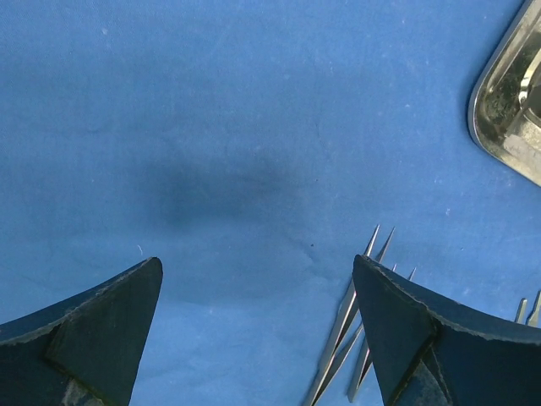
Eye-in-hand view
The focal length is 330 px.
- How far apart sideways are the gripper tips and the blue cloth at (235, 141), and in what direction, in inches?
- left: 0.6 inches
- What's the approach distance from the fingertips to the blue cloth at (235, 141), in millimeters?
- 70 millimeters
